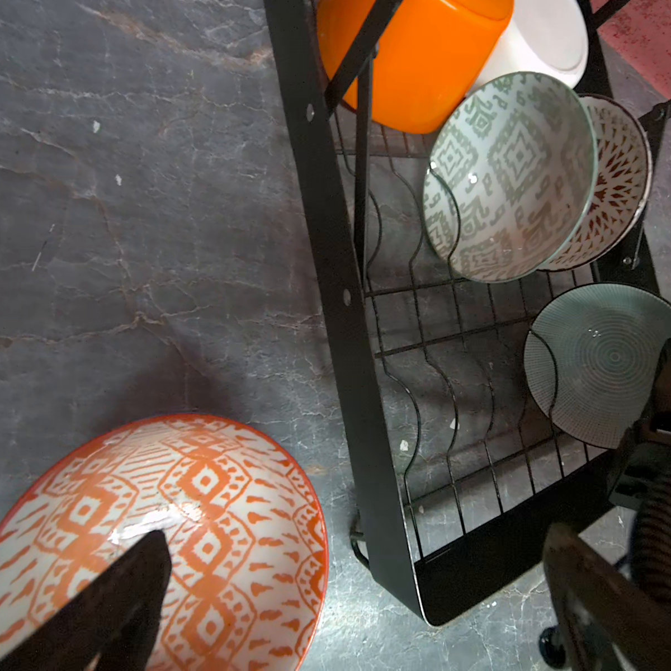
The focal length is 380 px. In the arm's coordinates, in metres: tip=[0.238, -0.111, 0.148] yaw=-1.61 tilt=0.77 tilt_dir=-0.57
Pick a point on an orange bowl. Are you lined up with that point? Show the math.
Orange bowl: pixel (441, 36)
Spot straight below the gripper: (266, 484)
Error right in the image ≈ 0.080 m
Error up in the image ≈ 0.223 m
Image right, in the arm's axes = (cos(yaw), sin(yaw)) = (cos(-1.61), sin(-1.61)) = (-0.039, -0.999)
Image up, in the arm's axes = (-sin(yaw), cos(yaw)) = (0.999, -0.039)
Move = error right × image right + error up × image up = 0.080 × (-0.039, -0.999) + 0.223 × (0.999, -0.039) = (0.220, -0.089) m
Goal = tip + move = (0.238, -0.111) + (0.220, -0.089) = (0.458, -0.200) m
Length of the move = √(0.220² + (-0.089)²) = 0.237 m
Lined up (within 0.02 m)? 0.237 ≥ 0.02, so no
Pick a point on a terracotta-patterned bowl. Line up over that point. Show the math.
Terracotta-patterned bowl: pixel (195, 476)
Spot straight below the gripper: (266, 484)
Error right in the image ≈ -0.029 m
Error up in the image ≈ 0.003 m
Image right, in the arm's axes = (cos(yaw), sin(yaw)) = (cos(-1.61), sin(-1.61)) = (-0.039, -0.999)
Image up, in the arm's axes = (-sin(yaw), cos(yaw)) = (0.999, -0.039)
Move = error right × image right + error up × image up = -0.029 × (-0.039, -0.999) + 0.003 × (0.999, -0.039) = (0.004, 0.029) m
Goal = tip + move = (0.238, -0.111) + (0.004, 0.029) = (0.242, -0.082) m
Length of the move = √(0.004² + 0.029²) = 0.029 m
Already lined up (within 0.02 m)? 0.029 ≥ 0.02, so no
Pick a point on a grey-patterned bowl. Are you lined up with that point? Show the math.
Grey-patterned bowl: pixel (512, 164)
Spot straight below the gripper: (266, 484)
Error right in the image ≈ 0.171 m
Error up in the image ≈ 0.196 m
Image right, in the arm's axes = (cos(yaw), sin(yaw)) = (cos(-1.61), sin(-1.61)) = (-0.039, -0.999)
Image up, in the arm's axes = (-sin(yaw), cos(yaw)) = (0.999, -0.039)
Move = error right × image right + error up × image up = 0.171 × (-0.039, -0.999) + 0.196 × (0.999, -0.039) = (0.189, -0.178) m
Goal = tip + move = (0.238, -0.111) + (0.189, -0.178) = (0.427, -0.289) m
Length of the move = √(0.189² + (-0.178)²) = 0.260 m
Lined up (within 0.02 m)? 0.260 ≥ 0.02, so no
